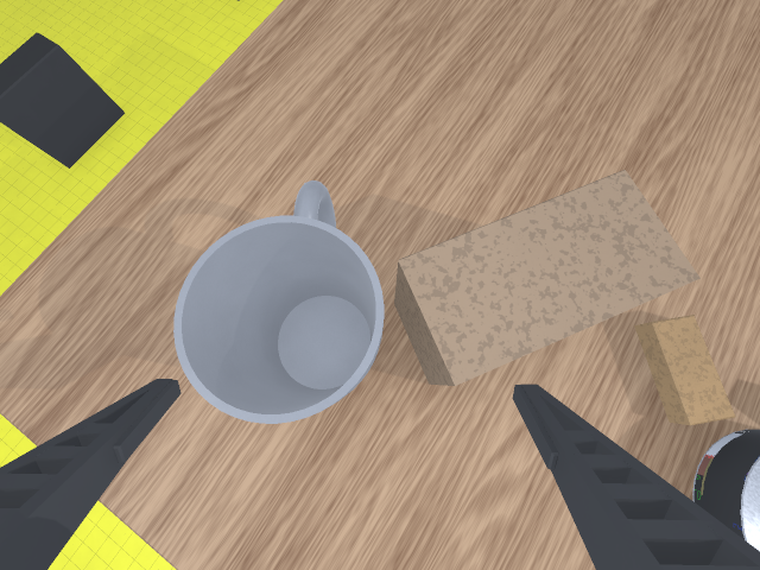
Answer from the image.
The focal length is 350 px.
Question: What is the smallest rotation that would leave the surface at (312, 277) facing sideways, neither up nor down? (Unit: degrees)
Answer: 5 degrees

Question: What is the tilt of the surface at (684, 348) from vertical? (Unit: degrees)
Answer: 90 degrees

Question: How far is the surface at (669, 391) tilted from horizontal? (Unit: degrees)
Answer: 90 degrees

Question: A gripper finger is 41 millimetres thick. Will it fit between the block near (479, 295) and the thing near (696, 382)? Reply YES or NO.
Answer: NO

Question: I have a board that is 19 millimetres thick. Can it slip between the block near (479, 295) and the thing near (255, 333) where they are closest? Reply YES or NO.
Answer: NO

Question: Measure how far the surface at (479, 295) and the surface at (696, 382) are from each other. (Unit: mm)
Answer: 150 millimetres

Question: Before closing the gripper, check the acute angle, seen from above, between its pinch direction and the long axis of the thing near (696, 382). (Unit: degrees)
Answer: 80 degrees

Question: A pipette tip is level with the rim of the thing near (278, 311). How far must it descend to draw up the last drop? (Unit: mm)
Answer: 91 millimetres

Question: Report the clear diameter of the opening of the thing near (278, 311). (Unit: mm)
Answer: 67 millimetres

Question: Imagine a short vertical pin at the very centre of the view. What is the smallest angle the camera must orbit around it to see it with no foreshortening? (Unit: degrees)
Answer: 75 degrees

